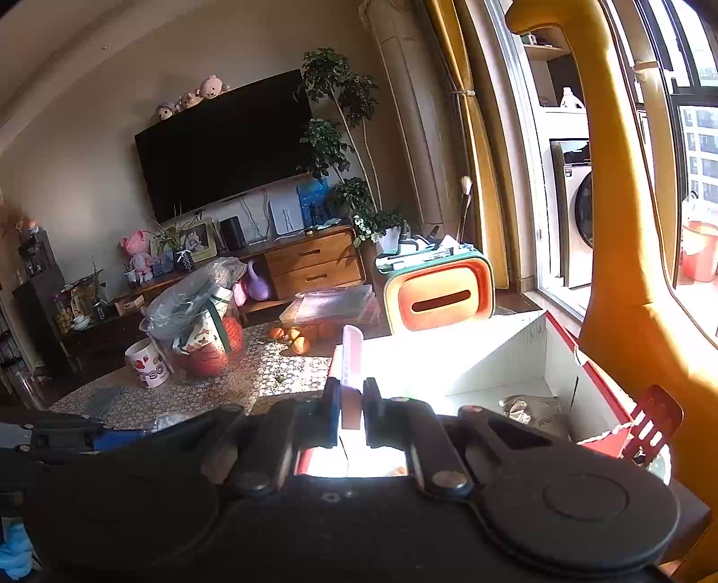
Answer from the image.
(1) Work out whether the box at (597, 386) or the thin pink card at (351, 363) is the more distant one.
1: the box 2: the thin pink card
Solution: 1: the box
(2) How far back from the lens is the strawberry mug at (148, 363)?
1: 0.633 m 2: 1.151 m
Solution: 1: 0.633 m
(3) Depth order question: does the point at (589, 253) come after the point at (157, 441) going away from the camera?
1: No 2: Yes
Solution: 2: Yes
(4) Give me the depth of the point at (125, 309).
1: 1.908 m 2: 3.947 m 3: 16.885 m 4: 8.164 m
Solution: 1: 1.908 m
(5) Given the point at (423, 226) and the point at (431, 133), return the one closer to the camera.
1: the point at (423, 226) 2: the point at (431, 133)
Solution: 2: the point at (431, 133)
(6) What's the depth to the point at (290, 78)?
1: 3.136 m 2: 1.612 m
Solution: 2: 1.612 m
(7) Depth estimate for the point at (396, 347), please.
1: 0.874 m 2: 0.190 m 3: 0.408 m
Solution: 3: 0.408 m
